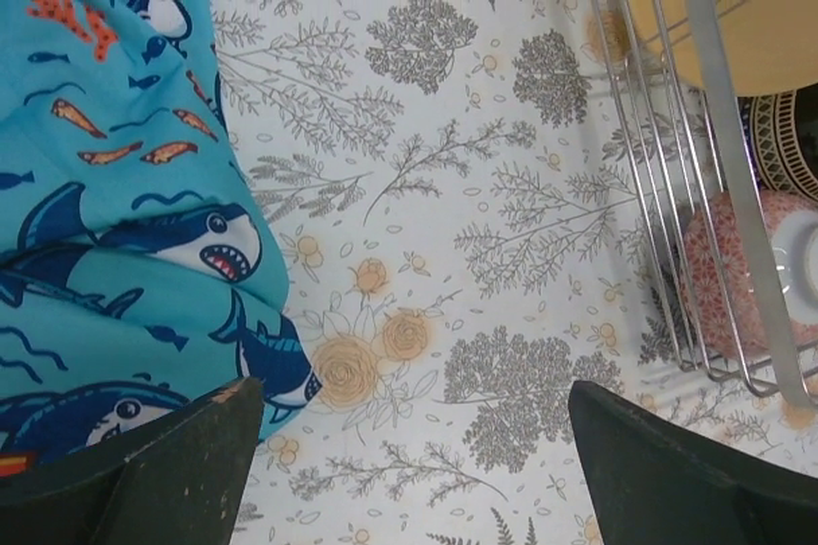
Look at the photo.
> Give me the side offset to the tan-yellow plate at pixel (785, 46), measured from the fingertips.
19.7 cm to the right
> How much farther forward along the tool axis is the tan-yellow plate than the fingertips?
21.6 cm
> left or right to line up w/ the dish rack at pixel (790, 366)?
Right
